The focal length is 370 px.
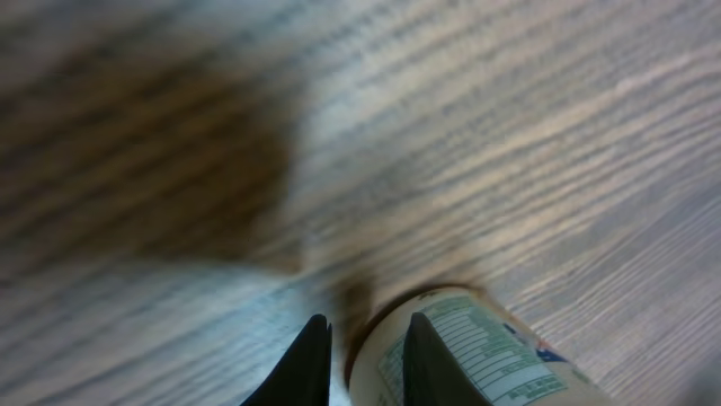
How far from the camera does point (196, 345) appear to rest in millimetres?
105

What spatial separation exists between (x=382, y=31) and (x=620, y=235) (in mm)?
142

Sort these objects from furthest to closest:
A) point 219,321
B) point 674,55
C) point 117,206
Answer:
point 674,55 → point 219,321 → point 117,206

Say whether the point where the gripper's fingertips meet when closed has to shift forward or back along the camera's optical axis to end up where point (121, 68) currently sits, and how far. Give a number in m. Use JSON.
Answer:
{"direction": "back", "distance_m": 0.019}

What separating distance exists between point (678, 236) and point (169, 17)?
23.0 centimetres

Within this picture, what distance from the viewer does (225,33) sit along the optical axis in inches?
3.20

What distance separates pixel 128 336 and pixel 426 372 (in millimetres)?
80

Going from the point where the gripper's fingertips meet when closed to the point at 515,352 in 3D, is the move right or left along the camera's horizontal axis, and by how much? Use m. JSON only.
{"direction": "right", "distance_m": 0.043}

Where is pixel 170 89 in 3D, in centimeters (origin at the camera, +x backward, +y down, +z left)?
(-8.1, -2.6, 4.3)

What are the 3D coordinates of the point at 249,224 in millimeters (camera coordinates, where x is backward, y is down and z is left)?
(-99, 6, 30)

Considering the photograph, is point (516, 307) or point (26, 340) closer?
point (26, 340)

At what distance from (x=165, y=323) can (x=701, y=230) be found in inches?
9.62

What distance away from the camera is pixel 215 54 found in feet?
0.269

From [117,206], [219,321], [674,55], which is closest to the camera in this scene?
[117,206]

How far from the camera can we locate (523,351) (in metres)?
0.102

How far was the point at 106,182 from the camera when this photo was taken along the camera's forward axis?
8.3 cm

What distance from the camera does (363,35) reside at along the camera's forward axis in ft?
0.302

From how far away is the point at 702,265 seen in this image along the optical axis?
0.199 m

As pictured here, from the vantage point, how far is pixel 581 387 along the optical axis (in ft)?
0.302

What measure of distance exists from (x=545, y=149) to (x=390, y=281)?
7.1cm

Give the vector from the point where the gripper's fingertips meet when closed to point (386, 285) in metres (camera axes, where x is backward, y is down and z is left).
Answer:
(-0.028, -0.006, -0.009)

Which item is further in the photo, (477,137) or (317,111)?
(477,137)

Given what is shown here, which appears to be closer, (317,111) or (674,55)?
(317,111)

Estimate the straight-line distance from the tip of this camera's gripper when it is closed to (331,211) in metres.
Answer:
0.034

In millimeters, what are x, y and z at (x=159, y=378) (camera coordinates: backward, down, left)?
(-105, 50, 59)

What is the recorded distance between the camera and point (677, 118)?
0.148 meters

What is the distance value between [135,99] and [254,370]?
0.085m
